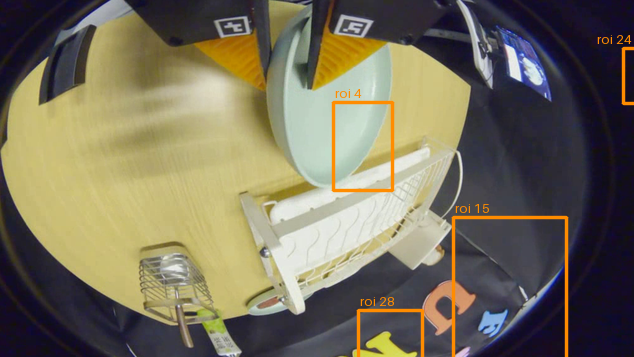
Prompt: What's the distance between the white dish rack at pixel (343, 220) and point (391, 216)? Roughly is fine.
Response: approx. 20 centimeters

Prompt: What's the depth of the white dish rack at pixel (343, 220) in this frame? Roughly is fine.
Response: approx. 36 centimeters

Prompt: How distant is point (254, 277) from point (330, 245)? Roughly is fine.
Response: approx. 18 centimeters

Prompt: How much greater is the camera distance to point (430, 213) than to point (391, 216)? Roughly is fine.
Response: approx. 9 centimeters

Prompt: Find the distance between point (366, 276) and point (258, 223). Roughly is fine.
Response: approx. 76 centimeters

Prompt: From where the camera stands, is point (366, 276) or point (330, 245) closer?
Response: point (330, 245)

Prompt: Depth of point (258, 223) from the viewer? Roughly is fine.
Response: approx. 18 centimeters

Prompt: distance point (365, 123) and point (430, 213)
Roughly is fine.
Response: approx. 52 centimeters

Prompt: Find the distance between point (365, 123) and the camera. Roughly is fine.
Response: approx. 23 centimeters

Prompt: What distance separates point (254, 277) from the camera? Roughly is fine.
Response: approx. 36 centimeters

